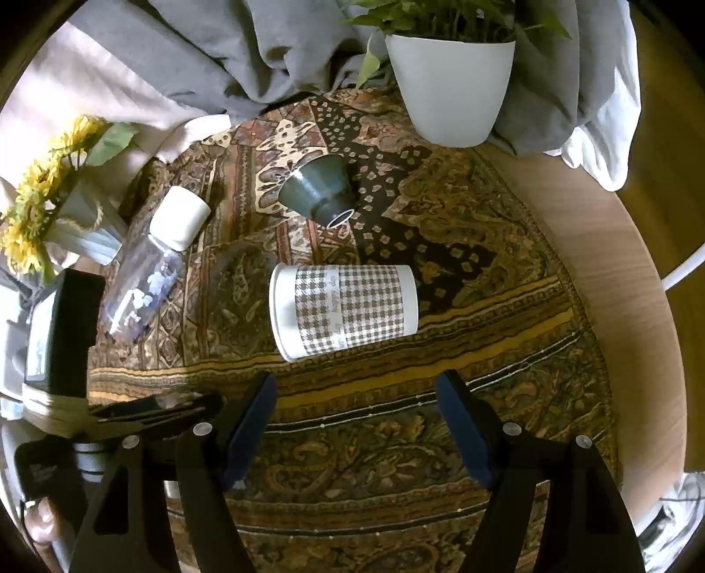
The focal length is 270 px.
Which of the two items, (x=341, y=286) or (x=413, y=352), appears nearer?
(x=341, y=286)

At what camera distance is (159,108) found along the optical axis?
0.892 ft

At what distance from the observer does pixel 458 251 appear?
22.2 cm

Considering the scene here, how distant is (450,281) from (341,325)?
4.10 inches

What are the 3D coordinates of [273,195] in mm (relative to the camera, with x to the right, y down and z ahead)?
(-89, -119, 287)

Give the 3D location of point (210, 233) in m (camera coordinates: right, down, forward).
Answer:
(-0.168, -0.079, 0.287)

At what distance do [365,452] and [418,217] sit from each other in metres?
0.204

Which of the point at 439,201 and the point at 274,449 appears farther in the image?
the point at 439,201

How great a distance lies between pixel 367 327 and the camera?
16.7 centimetres

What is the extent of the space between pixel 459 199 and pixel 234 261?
0.236 meters

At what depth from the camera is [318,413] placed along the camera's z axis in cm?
19.4

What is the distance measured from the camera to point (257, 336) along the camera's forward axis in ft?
0.743

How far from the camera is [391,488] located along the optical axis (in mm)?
163

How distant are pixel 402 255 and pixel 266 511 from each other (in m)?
0.250

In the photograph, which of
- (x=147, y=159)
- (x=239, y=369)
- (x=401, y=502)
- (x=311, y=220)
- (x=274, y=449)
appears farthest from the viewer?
(x=147, y=159)

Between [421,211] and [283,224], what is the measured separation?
13.8cm

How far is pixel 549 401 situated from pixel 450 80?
0.285 meters

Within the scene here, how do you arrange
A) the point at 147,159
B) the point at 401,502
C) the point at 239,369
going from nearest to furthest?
the point at 401,502
the point at 239,369
the point at 147,159

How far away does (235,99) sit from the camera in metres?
0.289

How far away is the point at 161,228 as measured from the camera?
0.244 m

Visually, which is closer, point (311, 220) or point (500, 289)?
point (500, 289)

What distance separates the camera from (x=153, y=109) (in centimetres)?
26.6

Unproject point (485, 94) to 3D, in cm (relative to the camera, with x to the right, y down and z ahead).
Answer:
(12.9, -19.7, 18.2)
